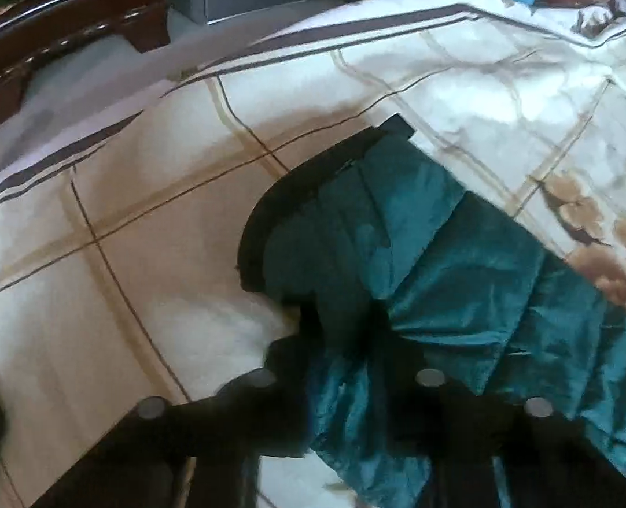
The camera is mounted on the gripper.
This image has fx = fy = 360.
<question>Hey, which is nearer the camera, pixel (597, 427) or pixel (264, 127)?
Options: pixel (264, 127) | pixel (597, 427)</question>
<answer>pixel (597, 427)</answer>
<question>Please tell me the depth of pixel (591, 249) as seen from the camera.
Options: 530mm | 176mm | 306mm | 102mm</question>
<answer>176mm</answer>
<question>By how much does the camera's distance to pixel (383, 29) exceed its distance to pixel (472, 320)?
Options: 119mm | 247mm</question>
<answer>119mm</answer>
<question>Checking: how far is pixel (452, 500) from my camera right now?
Options: 15mm | 46mm | 26mm</question>
<answer>46mm</answer>
<question>Check whether the distance from the camera to pixel (365, 238) is below 65mm.
Options: Yes | No</question>
<answer>No</answer>
